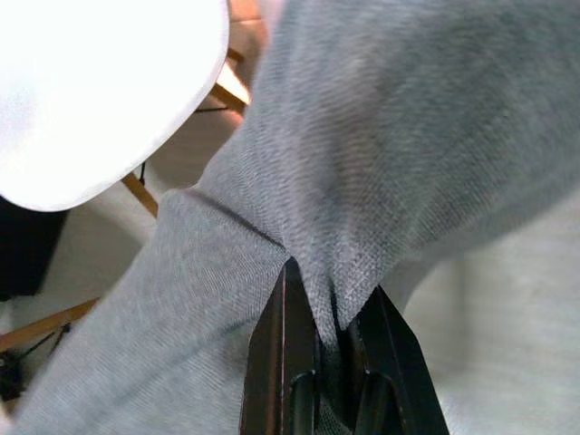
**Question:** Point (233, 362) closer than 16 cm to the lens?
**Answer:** yes

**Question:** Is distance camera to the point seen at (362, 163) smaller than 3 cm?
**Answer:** no

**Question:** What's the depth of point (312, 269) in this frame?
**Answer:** The estimated depth of point (312, 269) from the camera is 6.7 cm.

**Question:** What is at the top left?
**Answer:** A smooth white rounded surface.

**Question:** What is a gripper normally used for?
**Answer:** It is used for grasping and holding objects.

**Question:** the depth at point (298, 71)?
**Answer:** From the look of it, point (298, 71) is 7.8 cm from the camera.

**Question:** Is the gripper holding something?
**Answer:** Yes, the gripper is pinching a piece of grey fabric.

